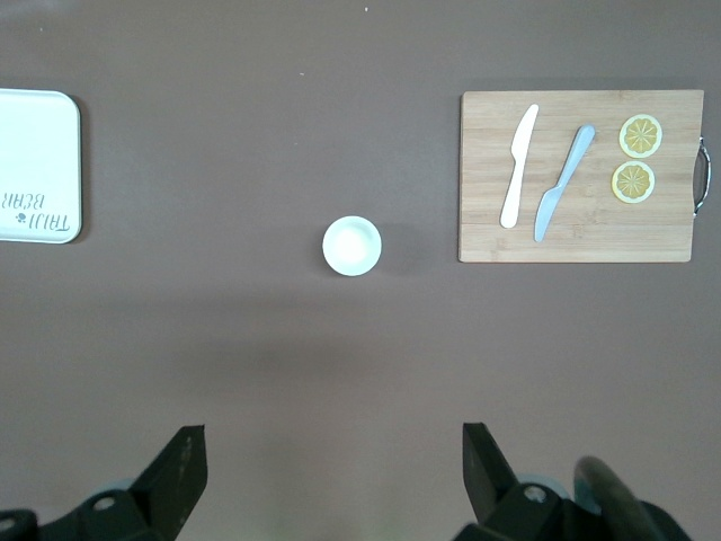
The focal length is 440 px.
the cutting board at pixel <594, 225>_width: 333 mm
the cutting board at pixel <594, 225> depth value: 625 mm
